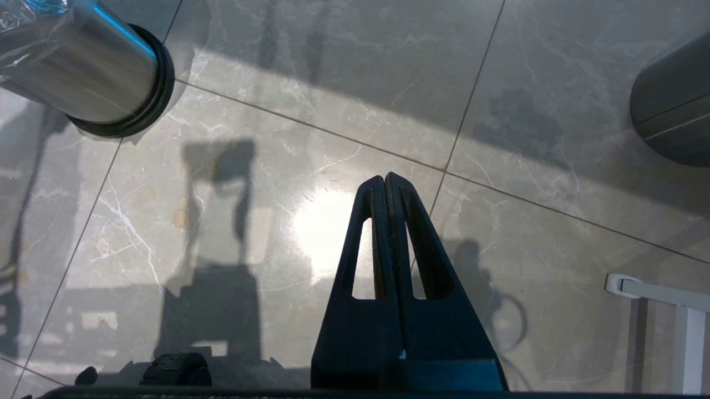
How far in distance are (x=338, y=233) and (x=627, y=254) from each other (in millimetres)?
498

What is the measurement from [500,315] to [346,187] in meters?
0.34

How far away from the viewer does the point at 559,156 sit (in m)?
0.61

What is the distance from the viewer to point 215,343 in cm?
61.9

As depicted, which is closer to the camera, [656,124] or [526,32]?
[656,124]

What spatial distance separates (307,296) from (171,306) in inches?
9.72

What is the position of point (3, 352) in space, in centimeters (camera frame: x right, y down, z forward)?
(-64.0, 27.2, 63.6)

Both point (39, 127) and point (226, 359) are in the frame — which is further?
point (39, 127)

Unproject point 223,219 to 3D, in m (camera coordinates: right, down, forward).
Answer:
(-0.242, 0.031, 0.642)

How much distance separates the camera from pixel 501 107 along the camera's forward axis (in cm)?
62.9

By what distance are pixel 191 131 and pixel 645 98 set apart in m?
0.81

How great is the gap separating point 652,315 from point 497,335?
0.27 meters

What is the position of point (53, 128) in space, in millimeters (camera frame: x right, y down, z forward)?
(-591, -146, 680)

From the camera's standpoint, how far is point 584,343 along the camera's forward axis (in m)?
0.58

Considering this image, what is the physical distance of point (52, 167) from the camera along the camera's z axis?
672 mm

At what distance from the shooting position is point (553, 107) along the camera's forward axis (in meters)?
0.62

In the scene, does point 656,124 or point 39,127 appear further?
point 39,127

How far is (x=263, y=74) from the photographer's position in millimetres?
663

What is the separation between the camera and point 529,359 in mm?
584

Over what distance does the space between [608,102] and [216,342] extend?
816mm

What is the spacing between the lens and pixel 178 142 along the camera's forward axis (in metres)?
0.66
